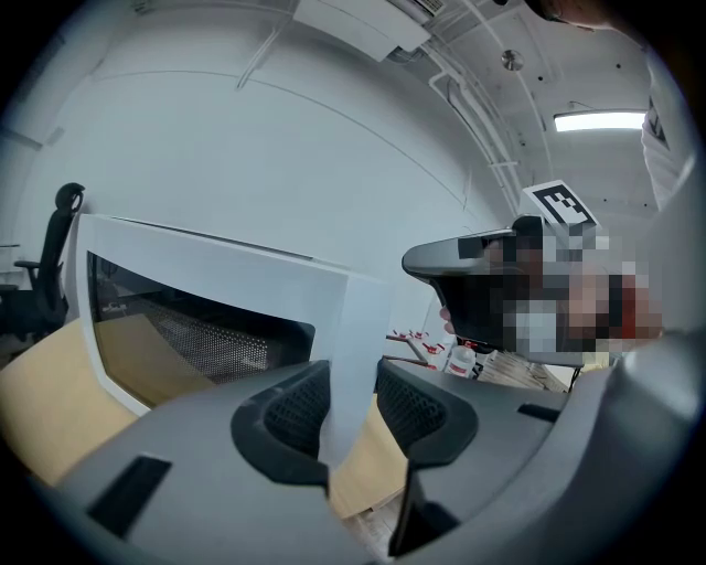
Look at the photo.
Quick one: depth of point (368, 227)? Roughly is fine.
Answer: About 4 feet from the camera.
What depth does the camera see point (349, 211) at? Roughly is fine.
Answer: It's roughly 4 feet from the lens.
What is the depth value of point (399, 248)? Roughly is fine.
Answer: The camera is 5 feet from point (399, 248).
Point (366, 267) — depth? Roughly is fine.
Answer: That's 5 feet.
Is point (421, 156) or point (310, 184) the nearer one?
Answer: The nearer one is point (310, 184).
